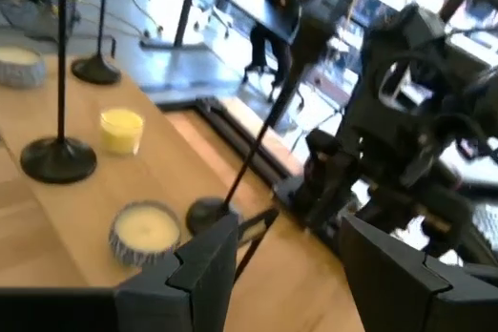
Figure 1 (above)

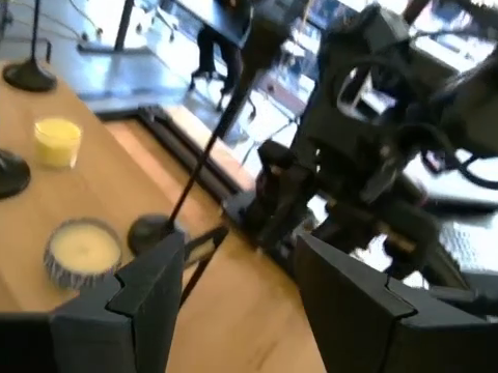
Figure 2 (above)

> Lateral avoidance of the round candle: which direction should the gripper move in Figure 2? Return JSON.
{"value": "right"}
